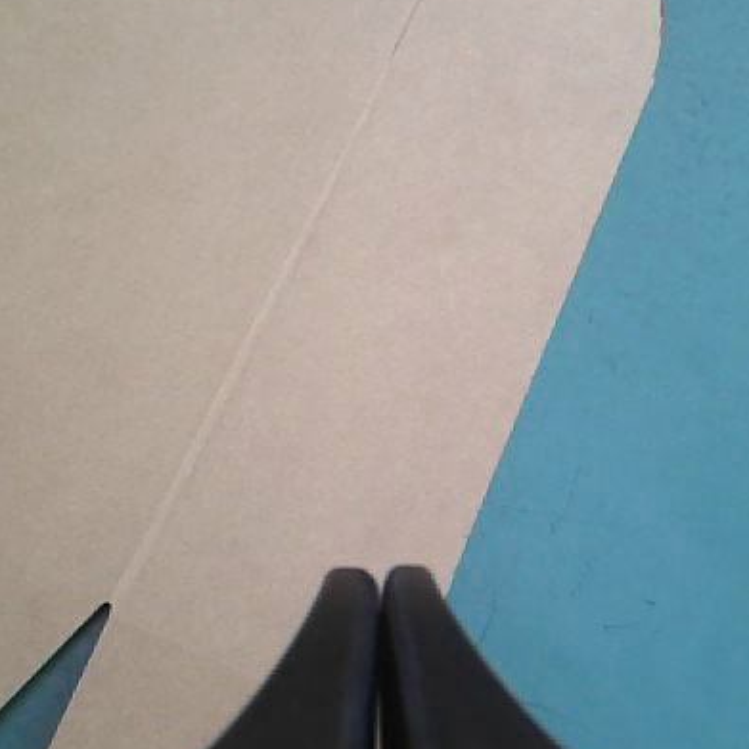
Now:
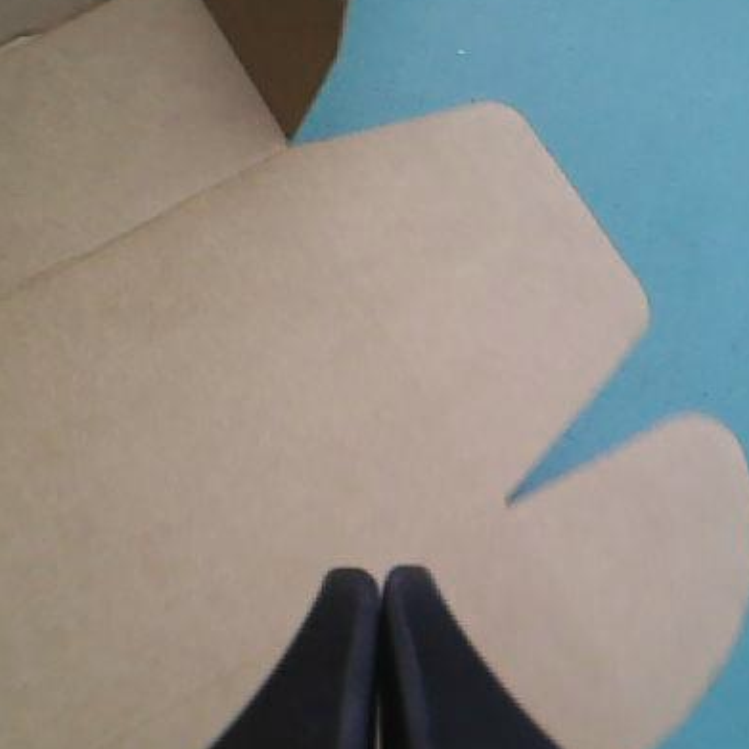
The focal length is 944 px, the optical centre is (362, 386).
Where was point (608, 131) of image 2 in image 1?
out of view
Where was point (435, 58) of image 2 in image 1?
out of view
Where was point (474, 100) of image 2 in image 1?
out of view
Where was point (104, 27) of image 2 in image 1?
out of view
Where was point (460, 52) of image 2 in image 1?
out of view
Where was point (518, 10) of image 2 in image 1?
out of view
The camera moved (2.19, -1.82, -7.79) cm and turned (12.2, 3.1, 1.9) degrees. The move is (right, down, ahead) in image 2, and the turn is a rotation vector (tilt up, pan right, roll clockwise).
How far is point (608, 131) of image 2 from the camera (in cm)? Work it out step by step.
Same point in image 1: out of view, so can't triangulate
Depth by eye ≈ 58.0 cm
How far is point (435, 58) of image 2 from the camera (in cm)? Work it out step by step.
Same point in image 1: out of view, so can't triangulate
Depth by eye ≈ 57.6 cm
